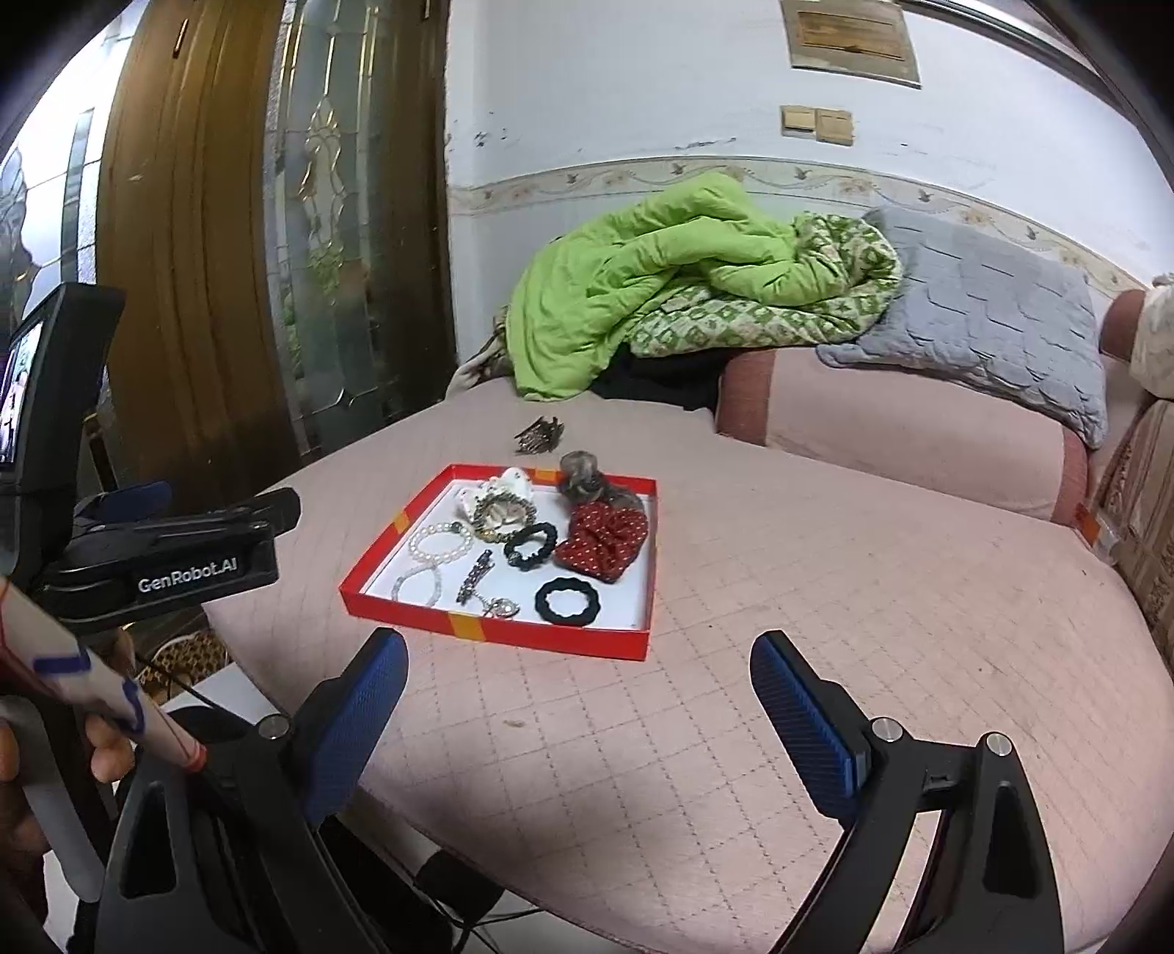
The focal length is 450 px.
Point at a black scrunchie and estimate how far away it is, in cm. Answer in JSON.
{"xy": [560, 584], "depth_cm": 39.3}
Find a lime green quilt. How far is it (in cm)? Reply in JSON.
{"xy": [687, 269], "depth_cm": 81.5}
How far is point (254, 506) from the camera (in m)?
0.140
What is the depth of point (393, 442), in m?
0.734
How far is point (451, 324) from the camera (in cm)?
126.2
